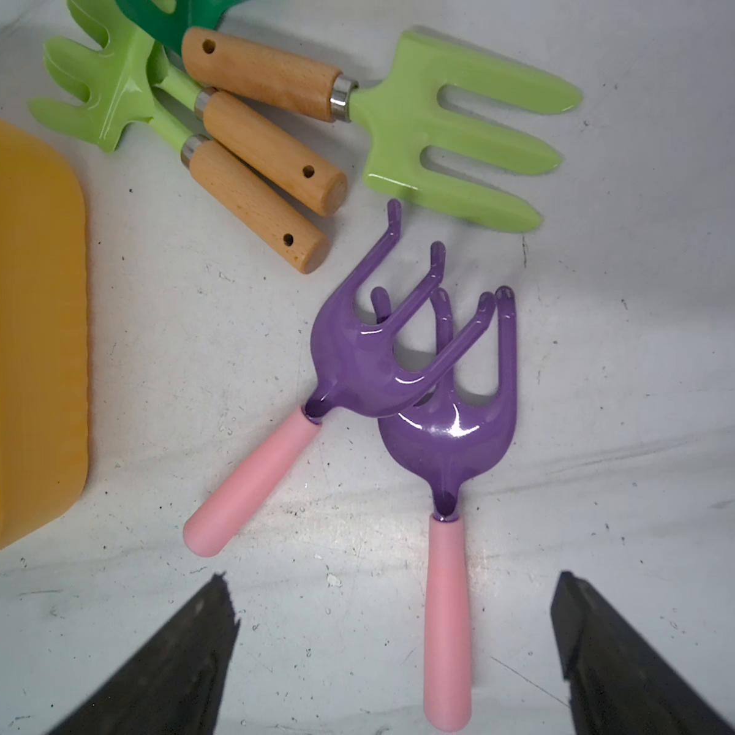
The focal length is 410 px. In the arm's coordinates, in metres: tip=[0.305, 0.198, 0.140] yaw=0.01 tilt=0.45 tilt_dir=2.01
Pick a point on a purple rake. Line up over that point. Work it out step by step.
Purple rake: at (448, 433)
Going straight down, the gripper lands at: (444, 463)
Offset right in the image ≈ 0.002 m
Offset up in the image ≈ 0.014 m
Image right, in the arm's axes = (cos(yaw), sin(yaw)) = (cos(0.01), sin(0.01)) = (1.000, 0.010)
Image up, in the arm's axes = (-sin(yaw), cos(yaw)) = (-0.010, 1.000)
Move = offset right × image right + offset up × image up = 0.002 × (1.000, 0.010) + 0.014 × (-0.010, 1.000) = (0.002, 0.014) m
Goal = tip + move = (0.305, 0.198) + (0.002, 0.014) = (0.307, 0.212) m
Distance to move = √(0.002² + 0.014²) = 0.014 m
Lined up before moving (within 0.02 m)? 0.014 < 0.02, so yes
